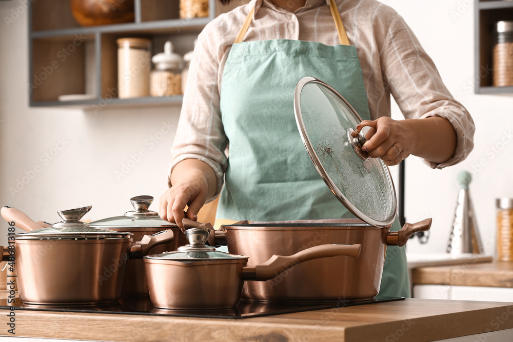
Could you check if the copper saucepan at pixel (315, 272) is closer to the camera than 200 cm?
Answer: yes
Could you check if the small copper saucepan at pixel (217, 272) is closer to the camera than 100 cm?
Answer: no
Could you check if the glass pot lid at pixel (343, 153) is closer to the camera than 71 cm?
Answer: no
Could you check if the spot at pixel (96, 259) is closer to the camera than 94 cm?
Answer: no
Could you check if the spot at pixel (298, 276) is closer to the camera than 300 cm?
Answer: yes
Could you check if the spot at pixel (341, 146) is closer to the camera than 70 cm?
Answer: no
